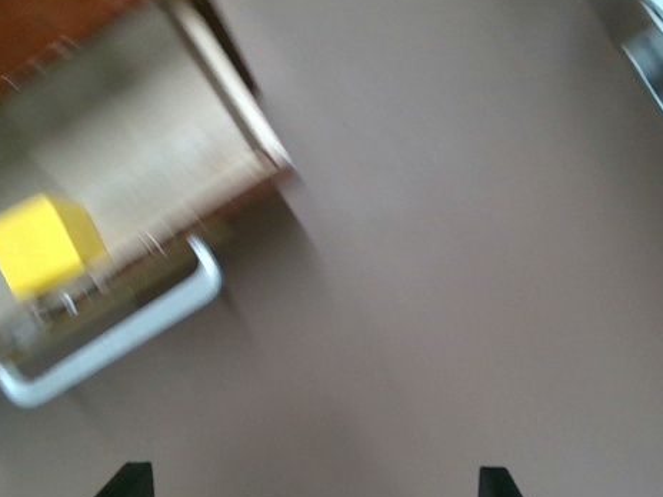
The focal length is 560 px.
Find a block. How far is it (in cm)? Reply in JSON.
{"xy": [37, 240], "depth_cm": 33.6}
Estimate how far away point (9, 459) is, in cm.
53.0
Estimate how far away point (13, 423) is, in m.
0.530
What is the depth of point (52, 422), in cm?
52.9
